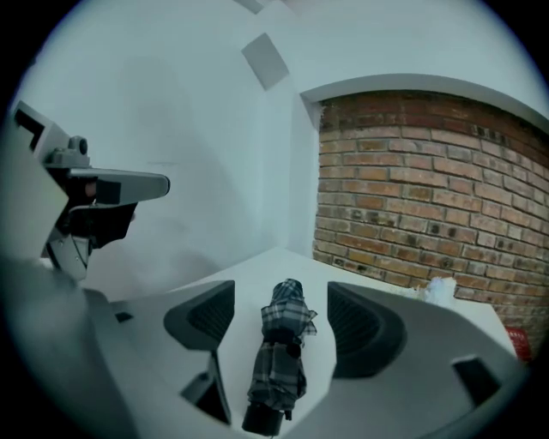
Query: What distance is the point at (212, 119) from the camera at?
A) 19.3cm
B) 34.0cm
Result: B) 34.0cm
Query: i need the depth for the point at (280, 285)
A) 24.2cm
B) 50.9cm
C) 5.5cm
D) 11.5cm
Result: A) 24.2cm
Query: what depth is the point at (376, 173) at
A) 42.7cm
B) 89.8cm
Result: A) 42.7cm
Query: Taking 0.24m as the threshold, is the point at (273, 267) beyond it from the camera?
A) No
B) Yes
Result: B) Yes
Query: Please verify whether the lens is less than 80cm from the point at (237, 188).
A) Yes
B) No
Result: A) Yes
